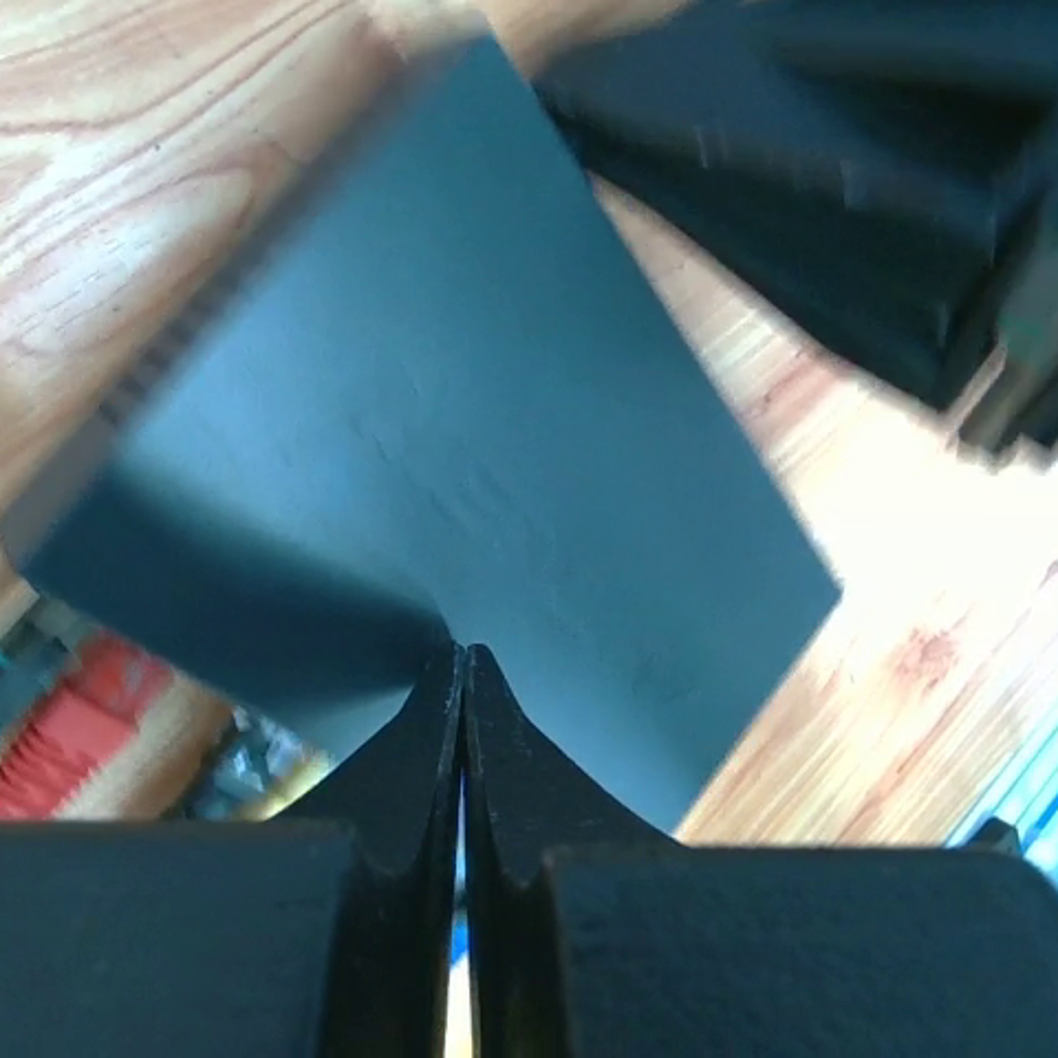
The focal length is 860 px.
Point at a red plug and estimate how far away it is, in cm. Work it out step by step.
Position in the image: (82, 726)
Edge pixels: (35, 711), (104, 762)
Size in pixels = √((104 - 35)² + (762 - 711)²) = 86 px
Actual size ≈ 1.4 cm
Distance = focal length · actual size / size in pixels = 860 · 1.4 / 86 = 14.0 cm
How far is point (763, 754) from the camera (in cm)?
26.6
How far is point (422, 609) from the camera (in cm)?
14.1
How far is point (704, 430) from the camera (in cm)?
16.6
